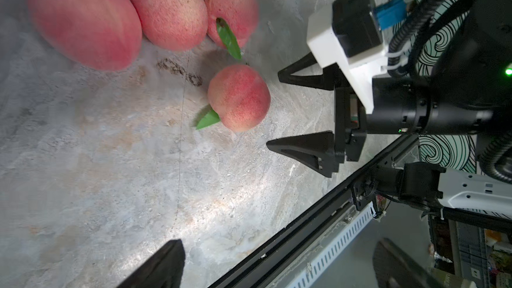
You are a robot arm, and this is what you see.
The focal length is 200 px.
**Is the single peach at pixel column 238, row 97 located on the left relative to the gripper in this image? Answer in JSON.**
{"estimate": true}

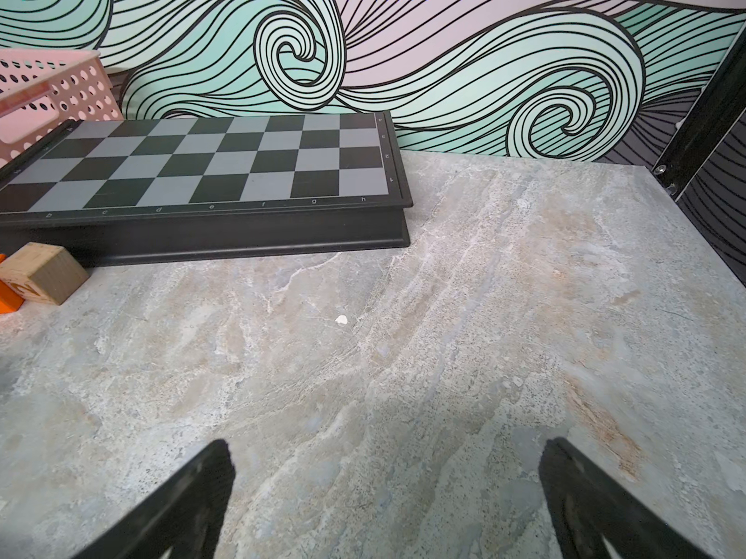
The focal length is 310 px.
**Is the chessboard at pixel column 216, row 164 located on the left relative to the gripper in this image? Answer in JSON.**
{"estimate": true}

